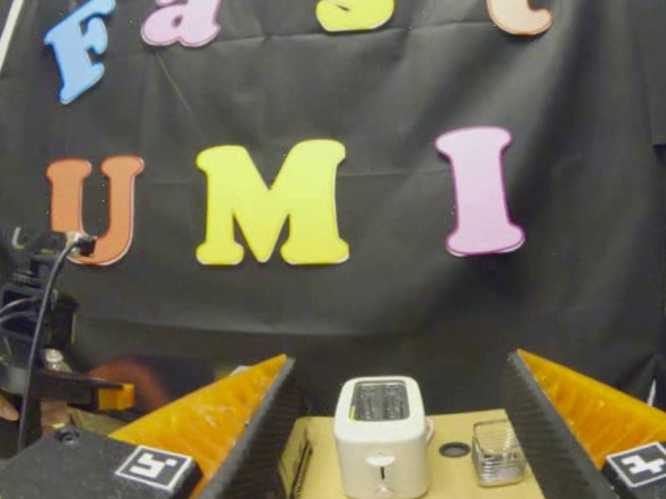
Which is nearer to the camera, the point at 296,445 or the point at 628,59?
the point at 296,445

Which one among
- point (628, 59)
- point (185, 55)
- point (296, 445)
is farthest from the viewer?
point (185, 55)

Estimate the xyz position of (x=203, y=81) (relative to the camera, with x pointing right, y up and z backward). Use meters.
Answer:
(-0.330, 0.453, -0.921)

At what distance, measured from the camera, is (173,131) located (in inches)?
37.10

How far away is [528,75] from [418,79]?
257 mm

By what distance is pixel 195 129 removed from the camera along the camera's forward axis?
3.066 feet

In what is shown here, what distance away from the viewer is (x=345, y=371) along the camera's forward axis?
35.64 inches

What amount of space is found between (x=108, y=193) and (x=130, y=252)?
177mm

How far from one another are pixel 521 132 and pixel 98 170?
1019 millimetres

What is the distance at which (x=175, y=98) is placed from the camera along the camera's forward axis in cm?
93.5

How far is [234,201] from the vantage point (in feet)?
3.057

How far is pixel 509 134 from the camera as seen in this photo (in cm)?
81.4

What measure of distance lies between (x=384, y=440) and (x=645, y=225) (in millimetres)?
769

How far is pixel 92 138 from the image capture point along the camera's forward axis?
0.928 m

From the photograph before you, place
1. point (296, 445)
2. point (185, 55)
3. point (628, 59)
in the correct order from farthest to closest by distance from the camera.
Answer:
point (185, 55) → point (628, 59) → point (296, 445)

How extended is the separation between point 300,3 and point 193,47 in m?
0.305

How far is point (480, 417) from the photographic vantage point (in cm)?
76.0

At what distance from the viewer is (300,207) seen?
0.912 meters

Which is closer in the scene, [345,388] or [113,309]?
[345,388]

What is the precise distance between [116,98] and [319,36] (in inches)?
22.15

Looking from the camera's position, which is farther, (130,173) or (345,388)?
(130,173)

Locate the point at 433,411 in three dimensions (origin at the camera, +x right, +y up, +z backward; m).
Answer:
(0.216, -0.431, -0.883)

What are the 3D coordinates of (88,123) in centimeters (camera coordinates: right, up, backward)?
(-65.7, 34.4, -92.4)
